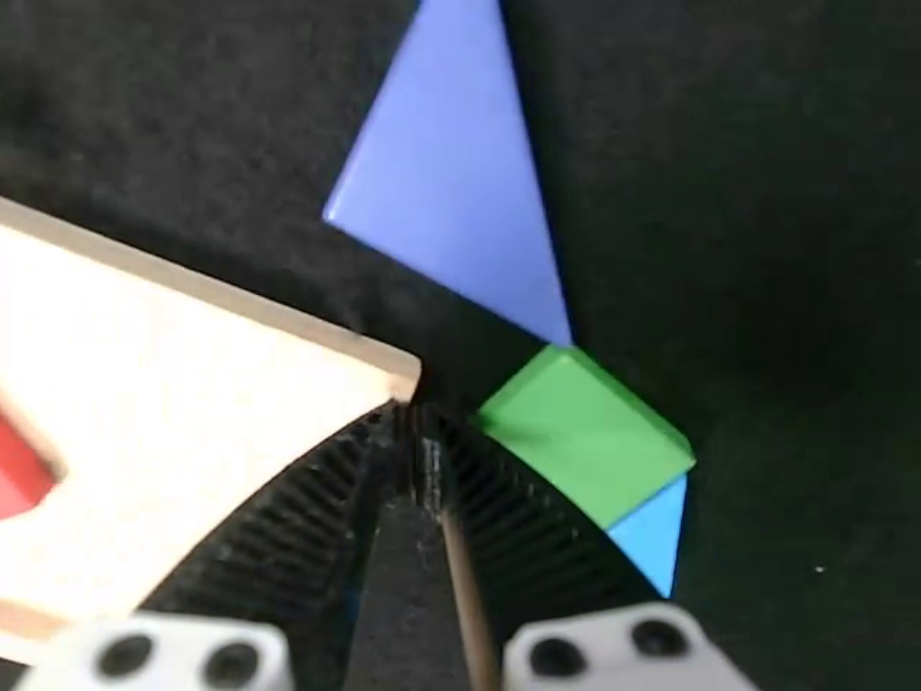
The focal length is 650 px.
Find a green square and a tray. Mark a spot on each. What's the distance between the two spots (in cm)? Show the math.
Green square: pixel (584, 432), depth ~ 12.8 cm
Tray: pixel (216, 375), depth ~ 13.6 cm
Gap across the image ~ 7.6 cm
Depth gap = 13.6 - 12.8 = 0.8 cm
Distance = sqrt(gap across the image**2 + depth gap**2) = sqrt(7.6**2 + 0.8**2) = 7.6 cm
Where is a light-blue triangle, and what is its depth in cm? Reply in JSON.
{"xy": [656, 536], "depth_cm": 14.1}
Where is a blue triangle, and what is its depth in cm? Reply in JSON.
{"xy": [454, 189], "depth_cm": 11.0}
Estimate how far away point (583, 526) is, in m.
0.097
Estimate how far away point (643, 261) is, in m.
0.116
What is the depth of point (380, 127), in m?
0.106
